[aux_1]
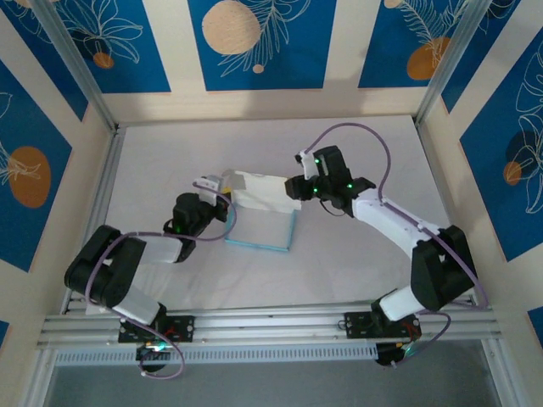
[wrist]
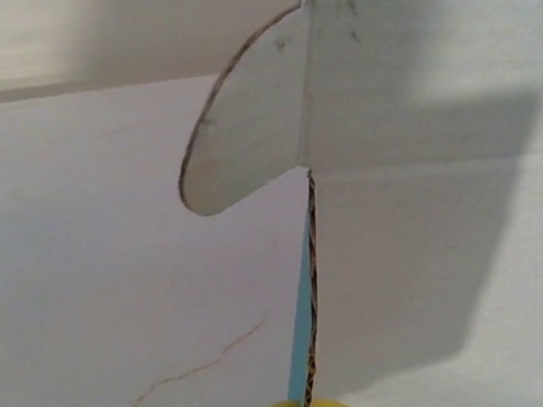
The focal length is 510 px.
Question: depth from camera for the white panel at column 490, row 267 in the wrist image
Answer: About 0.102 meters.

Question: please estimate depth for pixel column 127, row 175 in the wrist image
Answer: 0.345 meters from the camera.

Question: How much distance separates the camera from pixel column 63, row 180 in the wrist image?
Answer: 0.333 meters from the camera.

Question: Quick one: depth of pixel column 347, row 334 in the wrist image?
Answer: Pixel column 347, row 334 in the wrist image sits about 0.097 meters away.

